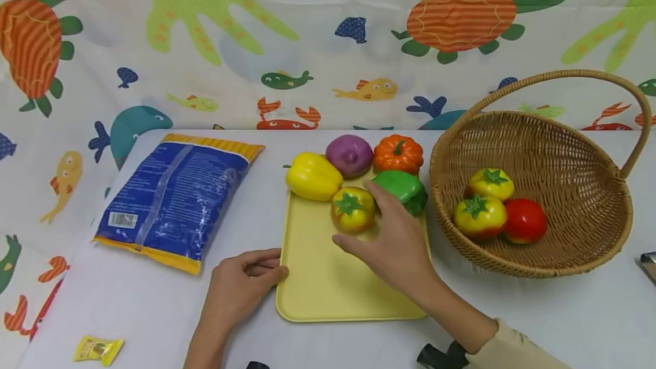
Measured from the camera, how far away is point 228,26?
0.542 meters

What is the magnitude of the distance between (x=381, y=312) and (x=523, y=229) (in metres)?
0.238

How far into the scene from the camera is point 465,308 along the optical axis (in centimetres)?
40.6

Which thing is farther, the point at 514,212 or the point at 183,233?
the point at 183,233

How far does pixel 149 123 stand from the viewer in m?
0.762

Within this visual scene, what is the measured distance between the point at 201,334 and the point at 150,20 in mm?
467

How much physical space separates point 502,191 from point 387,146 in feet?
0.637

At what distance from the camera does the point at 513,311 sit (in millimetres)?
504

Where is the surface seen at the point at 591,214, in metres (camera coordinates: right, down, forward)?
(0.382, 0.049, 0.513)

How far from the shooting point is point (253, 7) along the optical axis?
509mm

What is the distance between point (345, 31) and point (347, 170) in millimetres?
236

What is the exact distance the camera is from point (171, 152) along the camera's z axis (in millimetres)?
653

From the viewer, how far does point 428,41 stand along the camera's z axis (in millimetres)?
525

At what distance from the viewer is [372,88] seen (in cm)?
62.5

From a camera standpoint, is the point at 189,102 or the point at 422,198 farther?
the point at 189,102

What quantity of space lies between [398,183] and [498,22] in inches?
11.38

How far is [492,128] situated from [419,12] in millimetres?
235

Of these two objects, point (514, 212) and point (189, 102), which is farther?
point (189, 102)

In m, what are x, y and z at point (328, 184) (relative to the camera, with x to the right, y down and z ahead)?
(0.002, 0.000, 0.605)

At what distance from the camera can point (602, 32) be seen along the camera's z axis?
0.482m

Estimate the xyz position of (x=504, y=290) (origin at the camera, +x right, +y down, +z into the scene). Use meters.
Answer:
(0.251, 0.167, 0.525)
